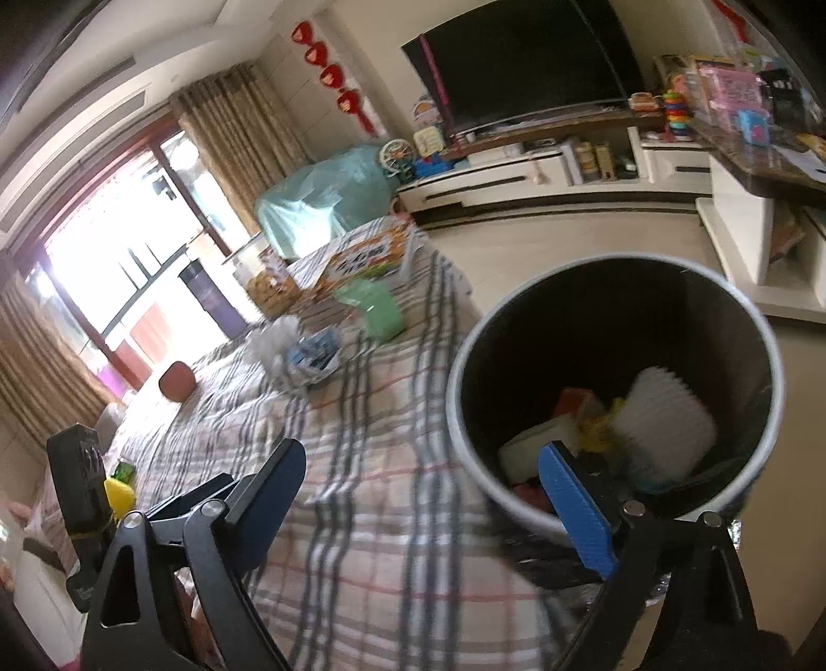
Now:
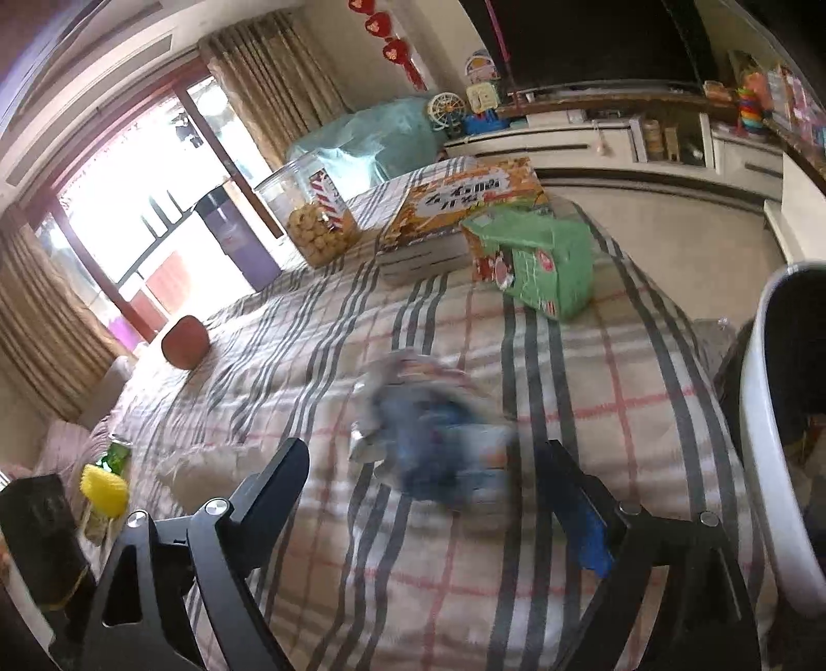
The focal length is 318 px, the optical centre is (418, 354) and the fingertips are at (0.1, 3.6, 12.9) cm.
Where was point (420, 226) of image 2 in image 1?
[328, 288]
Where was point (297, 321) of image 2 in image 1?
[257, 359]
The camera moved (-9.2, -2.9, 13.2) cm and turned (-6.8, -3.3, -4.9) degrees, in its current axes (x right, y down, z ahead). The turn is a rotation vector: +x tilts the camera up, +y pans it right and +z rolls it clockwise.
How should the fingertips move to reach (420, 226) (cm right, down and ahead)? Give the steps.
In image 1: (328, 288)
Lens distortion: too large to triangulate
Depth by eye: about 28.0 cm
Right of the camera: about 0.1 cm
Down from the camera: about -12.0 cm
Offset = (right, down, depth) - fingertips = (0.1, -12.0, 28.0) - (0.1, 3.6, 12.9) = (0.0, -15.6, 15.1) cm
Between the fingers? no
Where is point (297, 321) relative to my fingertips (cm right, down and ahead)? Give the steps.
In image 1: (257, 359)
Lens distortion: too large to triangulate
Depth by eye: about 32.3 cm
Right of the camera: about -13.1 cm
Down from the camera: about -3.6 cm
Offset = (right, down, depth) - fingertips = (-13.1, -3.6, 32.3) - (0.1, 3.6, 12.9) = (-13.2, -7.2, 19.4) cm
Between the fingers? no
